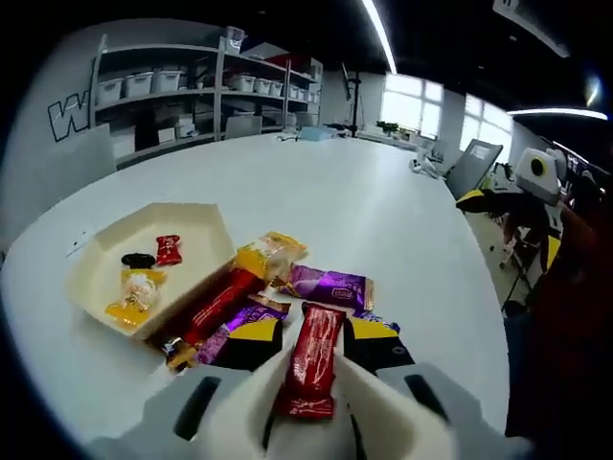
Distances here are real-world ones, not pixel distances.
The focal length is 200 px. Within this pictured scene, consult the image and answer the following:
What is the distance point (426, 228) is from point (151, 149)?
87.09 inches

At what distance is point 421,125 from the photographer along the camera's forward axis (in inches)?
163.24

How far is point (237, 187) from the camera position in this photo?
37.6 cm

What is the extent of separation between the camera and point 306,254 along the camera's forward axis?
222mm

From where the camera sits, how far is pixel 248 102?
279.1 cm

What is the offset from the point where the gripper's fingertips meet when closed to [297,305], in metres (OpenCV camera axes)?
(-0.009, 0.012, 0.038)

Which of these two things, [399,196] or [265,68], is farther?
[265,68]

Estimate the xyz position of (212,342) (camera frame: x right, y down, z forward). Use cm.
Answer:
(-6.4, 7.2, 10.5)

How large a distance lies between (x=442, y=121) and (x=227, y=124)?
4.963 meters

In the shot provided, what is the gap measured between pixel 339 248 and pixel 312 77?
183.47 inches

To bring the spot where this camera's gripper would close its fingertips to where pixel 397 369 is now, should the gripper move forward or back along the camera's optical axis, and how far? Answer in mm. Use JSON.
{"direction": "back", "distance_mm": 70}

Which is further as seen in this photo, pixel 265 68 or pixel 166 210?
pixel 265 68

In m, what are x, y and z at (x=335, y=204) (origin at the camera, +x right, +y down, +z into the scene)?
(0.042, -0.045, 0.341)

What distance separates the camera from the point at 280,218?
0.284 meters

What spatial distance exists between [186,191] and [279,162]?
30.1 cm

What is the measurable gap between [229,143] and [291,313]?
3.405ft

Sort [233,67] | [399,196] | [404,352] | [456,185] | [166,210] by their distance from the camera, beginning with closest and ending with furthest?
[404,352] → [166,210] → [399,196] → [456,185] → [233,67]

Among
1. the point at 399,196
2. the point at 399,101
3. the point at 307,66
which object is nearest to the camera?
the point at 399,196

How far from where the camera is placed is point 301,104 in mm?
3778

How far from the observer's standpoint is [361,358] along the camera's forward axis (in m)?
0.064

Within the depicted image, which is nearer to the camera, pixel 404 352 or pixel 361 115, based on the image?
pixel 404 352

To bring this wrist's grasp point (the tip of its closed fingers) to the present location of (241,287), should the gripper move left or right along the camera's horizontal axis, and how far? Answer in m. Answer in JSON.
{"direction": "left", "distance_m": 0.053}

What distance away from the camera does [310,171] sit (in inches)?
20.14

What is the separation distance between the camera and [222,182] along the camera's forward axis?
0.399m

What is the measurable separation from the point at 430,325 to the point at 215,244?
23.3 cm

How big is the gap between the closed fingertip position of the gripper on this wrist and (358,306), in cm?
5.2

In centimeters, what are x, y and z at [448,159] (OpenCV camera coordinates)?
(357.5, -185.4, 412.5)
